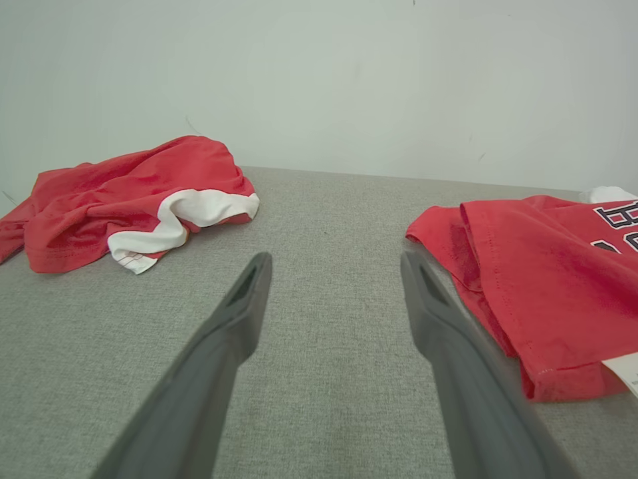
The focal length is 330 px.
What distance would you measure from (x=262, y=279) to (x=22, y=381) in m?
0.191

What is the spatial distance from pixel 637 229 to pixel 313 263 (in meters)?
0.323

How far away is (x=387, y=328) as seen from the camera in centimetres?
21.5

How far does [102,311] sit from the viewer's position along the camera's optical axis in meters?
0.224

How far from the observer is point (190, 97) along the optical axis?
0.570m

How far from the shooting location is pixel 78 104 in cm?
58.4

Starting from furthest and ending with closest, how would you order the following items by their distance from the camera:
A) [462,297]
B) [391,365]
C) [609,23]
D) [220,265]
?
[609,23] > [220,265] > [462,297] > [391,365]

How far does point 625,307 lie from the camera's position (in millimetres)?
213

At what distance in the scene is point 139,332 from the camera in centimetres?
21.0

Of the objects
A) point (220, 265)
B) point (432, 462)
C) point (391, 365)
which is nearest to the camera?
point (432, 462)

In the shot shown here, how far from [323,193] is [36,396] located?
29.0 cm

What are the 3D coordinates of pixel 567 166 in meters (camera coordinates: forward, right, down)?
(0.592, 0.475, -0.139)

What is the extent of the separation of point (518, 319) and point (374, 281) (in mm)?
99

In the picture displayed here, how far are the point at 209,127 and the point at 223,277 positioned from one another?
437mm

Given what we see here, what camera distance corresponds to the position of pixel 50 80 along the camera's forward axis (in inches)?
22.26

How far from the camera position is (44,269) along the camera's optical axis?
243mm

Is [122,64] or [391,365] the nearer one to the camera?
[391,365]

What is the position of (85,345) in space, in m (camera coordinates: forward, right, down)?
(0.203, -0.145, 0.066)

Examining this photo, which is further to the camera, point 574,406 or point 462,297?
point 462,297

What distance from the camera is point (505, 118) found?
557 millimetres

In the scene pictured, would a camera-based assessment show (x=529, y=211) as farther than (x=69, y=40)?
No

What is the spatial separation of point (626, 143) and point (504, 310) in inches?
24.47

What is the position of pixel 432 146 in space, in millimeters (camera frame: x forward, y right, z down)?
(588, 208, -173)
